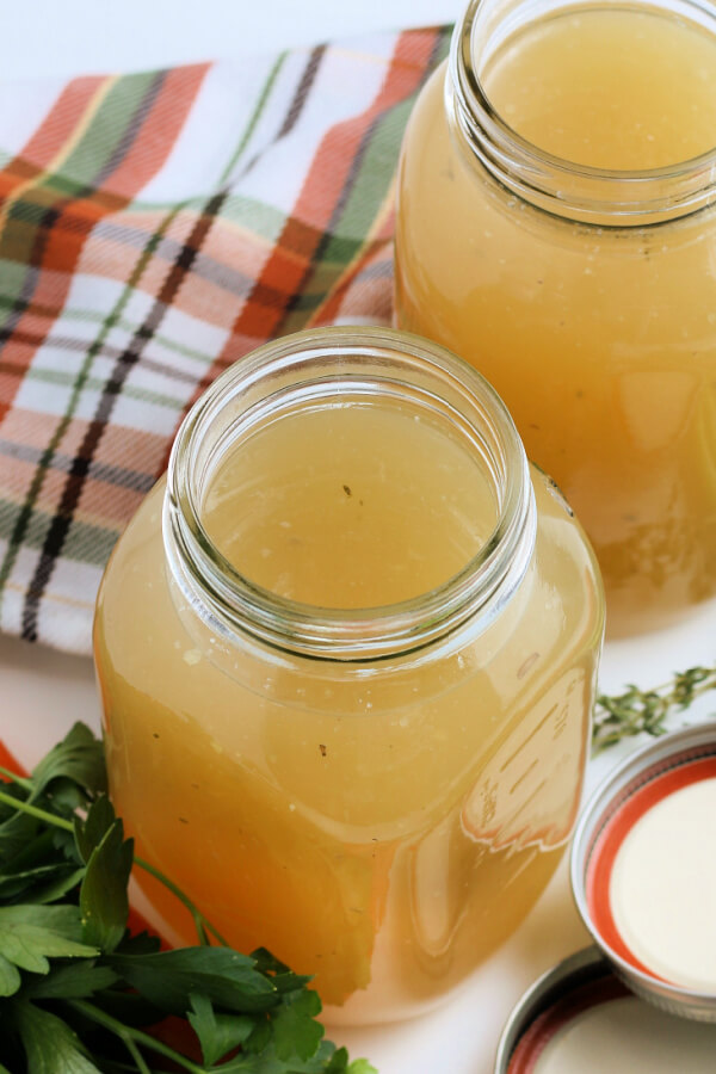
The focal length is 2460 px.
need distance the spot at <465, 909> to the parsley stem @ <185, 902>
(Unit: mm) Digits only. 67
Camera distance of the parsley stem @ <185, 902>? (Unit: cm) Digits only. 54.5
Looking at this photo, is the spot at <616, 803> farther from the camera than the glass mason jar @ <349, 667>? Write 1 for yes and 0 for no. 1
